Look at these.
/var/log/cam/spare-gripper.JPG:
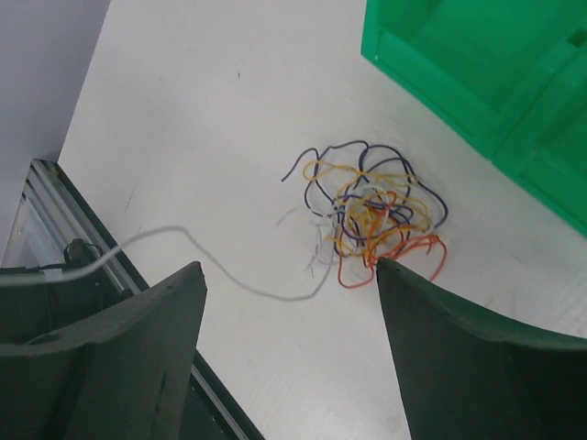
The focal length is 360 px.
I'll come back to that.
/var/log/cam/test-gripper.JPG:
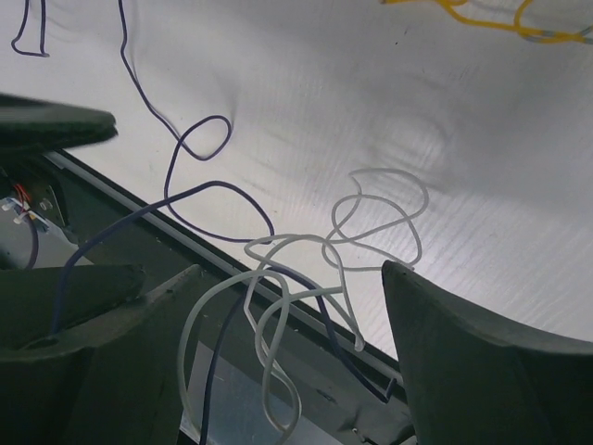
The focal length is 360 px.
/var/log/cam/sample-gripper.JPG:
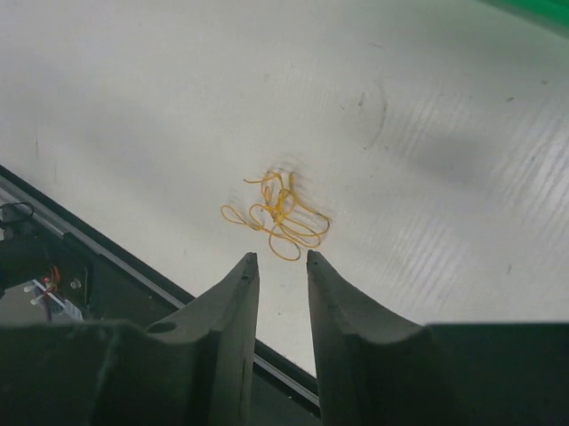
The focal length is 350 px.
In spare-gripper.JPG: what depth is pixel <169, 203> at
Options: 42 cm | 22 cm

42 cm

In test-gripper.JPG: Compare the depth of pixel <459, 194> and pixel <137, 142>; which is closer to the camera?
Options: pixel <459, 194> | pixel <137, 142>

pixel <459, 194>

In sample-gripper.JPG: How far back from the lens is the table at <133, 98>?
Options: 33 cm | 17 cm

33 cm

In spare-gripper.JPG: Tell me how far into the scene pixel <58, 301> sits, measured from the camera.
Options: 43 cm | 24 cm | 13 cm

43 cm

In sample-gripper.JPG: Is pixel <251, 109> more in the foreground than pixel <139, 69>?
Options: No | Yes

Yes

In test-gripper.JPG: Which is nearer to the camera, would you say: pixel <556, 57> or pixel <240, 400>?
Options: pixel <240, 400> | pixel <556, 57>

pixel <556, 57>

